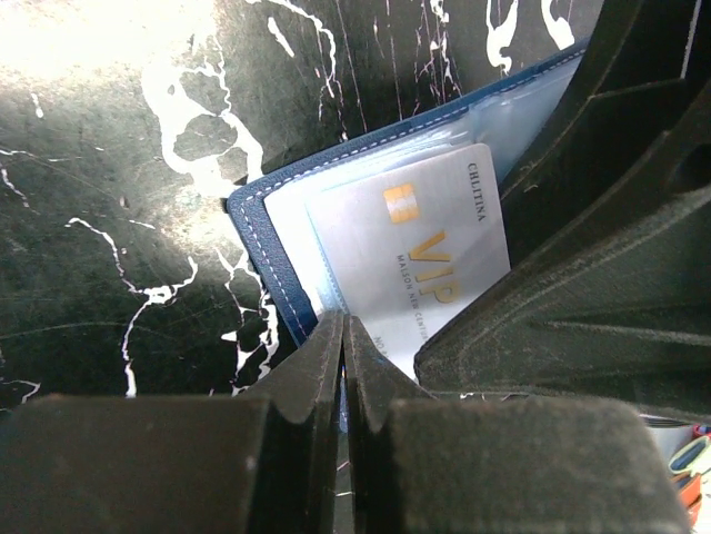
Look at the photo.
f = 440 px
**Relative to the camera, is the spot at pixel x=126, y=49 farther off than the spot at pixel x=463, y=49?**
No

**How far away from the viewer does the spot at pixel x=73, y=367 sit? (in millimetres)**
108

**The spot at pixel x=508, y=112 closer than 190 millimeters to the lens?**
Yes

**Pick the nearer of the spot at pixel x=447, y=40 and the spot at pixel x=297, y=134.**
spot at pixel x=297, y=134

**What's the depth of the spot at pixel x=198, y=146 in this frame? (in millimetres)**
114

